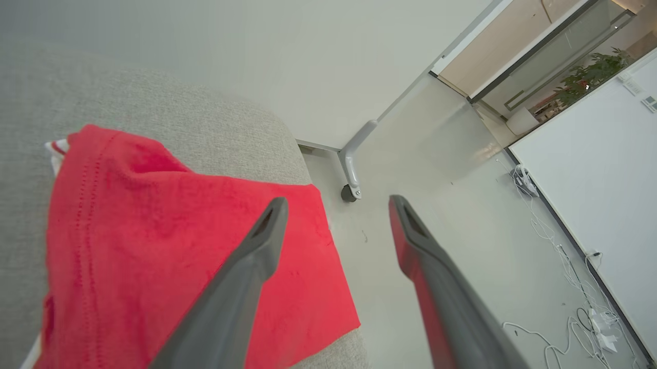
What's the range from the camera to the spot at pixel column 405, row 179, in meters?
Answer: Roughly 1.40 m.
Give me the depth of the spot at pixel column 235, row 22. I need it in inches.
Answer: Roughly 18 in.
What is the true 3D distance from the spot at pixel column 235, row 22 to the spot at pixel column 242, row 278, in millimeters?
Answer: Roughly 535 mm.
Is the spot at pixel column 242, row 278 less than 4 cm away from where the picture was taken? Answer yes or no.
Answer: No.
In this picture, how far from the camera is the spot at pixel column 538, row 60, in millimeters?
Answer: Roughly 3007 mm.
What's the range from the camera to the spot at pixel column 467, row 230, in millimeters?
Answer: Roughly 1486 mm.
